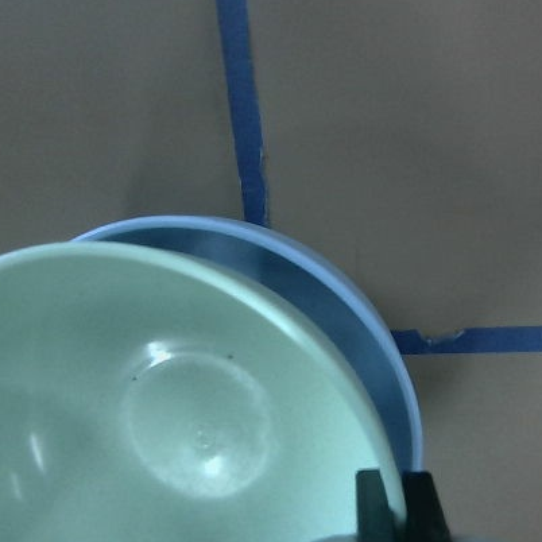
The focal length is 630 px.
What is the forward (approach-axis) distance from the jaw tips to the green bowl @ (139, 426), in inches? about 2.0 inches
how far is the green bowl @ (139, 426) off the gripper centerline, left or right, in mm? left 82 millimetres
